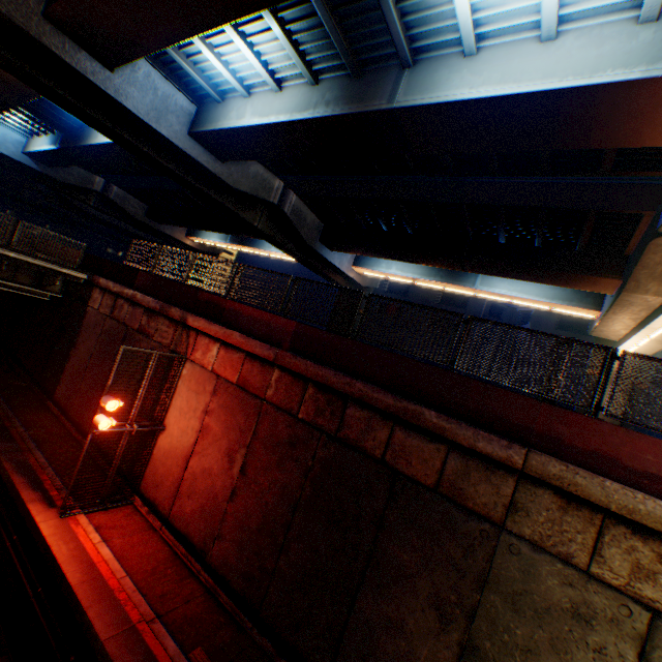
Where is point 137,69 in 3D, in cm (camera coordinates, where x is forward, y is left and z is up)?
(1309, 767, 1033)

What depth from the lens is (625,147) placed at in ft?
27.0

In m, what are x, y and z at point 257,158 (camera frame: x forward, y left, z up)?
(15.45, 3.45, 8.04)

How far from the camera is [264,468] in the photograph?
8.64 meters

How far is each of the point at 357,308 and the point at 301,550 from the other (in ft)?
19.2

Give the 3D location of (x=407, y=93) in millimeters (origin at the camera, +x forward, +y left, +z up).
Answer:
(9422, -2164, 6757)

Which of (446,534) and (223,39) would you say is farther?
(223,39)

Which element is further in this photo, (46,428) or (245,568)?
(46,428)

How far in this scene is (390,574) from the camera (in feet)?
21.6

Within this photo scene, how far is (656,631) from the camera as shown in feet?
15.3

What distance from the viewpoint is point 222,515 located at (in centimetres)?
899

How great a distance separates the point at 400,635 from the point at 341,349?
228 inches

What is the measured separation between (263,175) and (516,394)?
18.1 metres

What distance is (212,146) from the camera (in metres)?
15.8

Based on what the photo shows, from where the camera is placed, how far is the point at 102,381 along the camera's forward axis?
44.6ft

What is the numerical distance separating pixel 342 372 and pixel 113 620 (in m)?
7.04

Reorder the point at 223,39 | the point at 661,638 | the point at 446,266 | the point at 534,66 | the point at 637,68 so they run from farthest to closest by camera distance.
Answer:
the point at 446,266
the point at 223,39
the point at 534,66
the point at 637,68
the point at 661,638

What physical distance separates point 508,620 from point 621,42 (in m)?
11.3

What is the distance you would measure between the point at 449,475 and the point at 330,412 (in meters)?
2.90

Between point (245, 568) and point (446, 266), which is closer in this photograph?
point (245, 568)

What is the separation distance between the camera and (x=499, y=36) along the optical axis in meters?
8.27

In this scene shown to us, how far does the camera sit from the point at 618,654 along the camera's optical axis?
4809 millimetres

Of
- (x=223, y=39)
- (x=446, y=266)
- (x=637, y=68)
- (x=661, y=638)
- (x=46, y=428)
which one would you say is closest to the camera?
(x=661, y=638)
